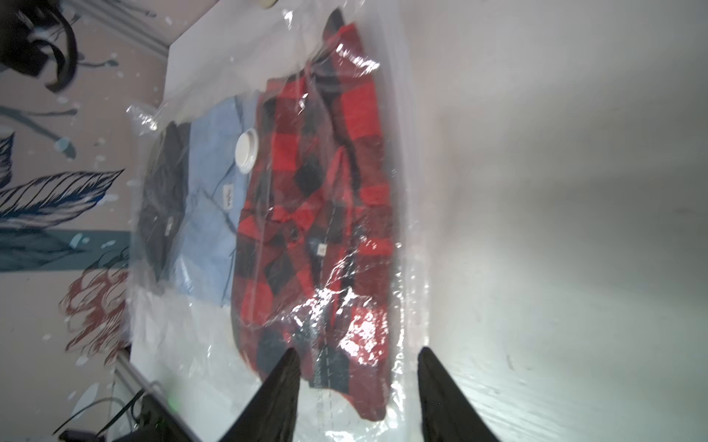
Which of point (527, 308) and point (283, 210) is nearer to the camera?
point (527, 308)

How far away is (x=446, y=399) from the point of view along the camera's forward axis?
0.07m

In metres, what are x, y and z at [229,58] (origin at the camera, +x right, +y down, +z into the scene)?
(-0.213, -0.258, 0.426)

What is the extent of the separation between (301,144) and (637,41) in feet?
0.79

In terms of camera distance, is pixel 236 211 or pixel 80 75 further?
pixel 80 75

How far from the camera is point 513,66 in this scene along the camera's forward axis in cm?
18.4

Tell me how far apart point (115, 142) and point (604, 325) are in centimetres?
87.6

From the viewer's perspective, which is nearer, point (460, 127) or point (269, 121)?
point (460, 127)

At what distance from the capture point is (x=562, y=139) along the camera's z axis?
0.539 ft

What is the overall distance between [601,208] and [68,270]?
861mm

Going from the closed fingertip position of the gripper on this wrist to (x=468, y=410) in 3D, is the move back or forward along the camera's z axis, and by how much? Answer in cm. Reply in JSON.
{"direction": "back", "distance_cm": 3.0}

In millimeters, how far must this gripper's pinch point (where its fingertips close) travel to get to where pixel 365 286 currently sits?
104

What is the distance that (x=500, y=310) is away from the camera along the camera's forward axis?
17.4 centimetres

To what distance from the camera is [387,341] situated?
0.647ft

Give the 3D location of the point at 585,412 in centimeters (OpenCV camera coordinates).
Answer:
(13.6, 10.6, 14.5)

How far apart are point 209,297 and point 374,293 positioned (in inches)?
11.03

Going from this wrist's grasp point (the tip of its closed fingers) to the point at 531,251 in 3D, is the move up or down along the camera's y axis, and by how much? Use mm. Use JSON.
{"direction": "up", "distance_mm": 31}

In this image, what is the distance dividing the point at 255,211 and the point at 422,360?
23.3 cm

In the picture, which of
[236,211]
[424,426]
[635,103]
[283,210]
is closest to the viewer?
[424,426]

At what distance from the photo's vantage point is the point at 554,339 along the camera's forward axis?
0.512ft

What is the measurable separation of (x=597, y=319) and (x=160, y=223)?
60.1 centimetres

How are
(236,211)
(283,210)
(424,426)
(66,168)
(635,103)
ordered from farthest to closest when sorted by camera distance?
(66,168), (236,211), (283,210), (635,103), (424,426)

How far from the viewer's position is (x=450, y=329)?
190mm

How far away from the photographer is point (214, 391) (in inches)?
13.74

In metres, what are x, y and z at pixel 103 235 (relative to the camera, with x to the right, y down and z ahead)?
(-0.580, 0.035, 0.574)

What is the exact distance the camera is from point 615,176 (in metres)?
0.15

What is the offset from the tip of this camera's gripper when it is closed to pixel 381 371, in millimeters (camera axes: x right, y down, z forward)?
(21, 58, 94)
